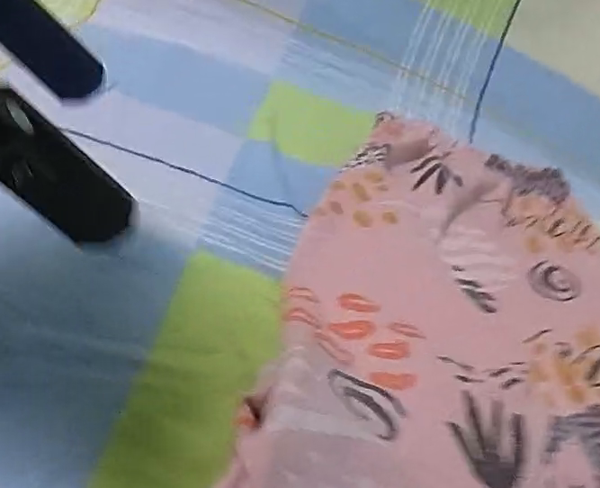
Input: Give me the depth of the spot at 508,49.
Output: Maybe 0.59 m.
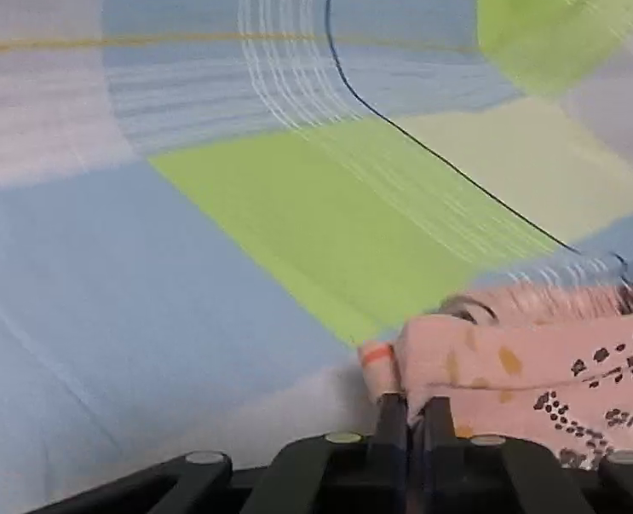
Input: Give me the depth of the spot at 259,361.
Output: Maybe 0.21 m.
